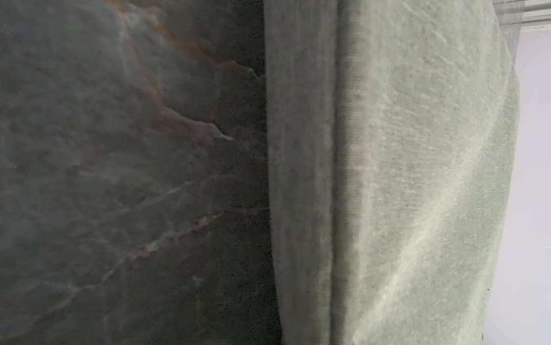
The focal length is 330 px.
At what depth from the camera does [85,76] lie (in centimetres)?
7.3

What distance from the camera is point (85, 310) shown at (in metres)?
0.081

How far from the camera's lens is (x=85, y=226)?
0.257ft

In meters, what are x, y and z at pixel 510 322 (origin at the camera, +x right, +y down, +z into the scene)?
(0.365, 0.218, 0.486)

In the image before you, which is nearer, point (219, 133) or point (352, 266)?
point (352, 266)

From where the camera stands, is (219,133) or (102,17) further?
(219,133)

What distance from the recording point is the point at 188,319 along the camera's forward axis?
0.103 meters

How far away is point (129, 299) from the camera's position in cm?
8.8

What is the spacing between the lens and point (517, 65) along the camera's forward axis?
52.2 cm

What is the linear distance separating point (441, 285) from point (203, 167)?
0.128m

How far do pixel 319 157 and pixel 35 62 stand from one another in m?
0.057

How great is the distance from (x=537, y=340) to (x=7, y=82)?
0.646 m

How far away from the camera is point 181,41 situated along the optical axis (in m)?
0.087

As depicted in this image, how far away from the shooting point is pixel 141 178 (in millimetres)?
85

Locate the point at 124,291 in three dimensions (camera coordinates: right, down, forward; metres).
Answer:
(-0.037, 0.028, 0.087)

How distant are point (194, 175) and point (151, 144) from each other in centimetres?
1.5

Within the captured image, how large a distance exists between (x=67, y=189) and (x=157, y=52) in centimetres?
3.5

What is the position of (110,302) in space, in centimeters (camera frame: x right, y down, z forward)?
(-4.0, 3.0, 8.5)

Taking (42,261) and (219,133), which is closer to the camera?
(42,261)

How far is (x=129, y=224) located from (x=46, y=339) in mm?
27

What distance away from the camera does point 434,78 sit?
106 millimetres
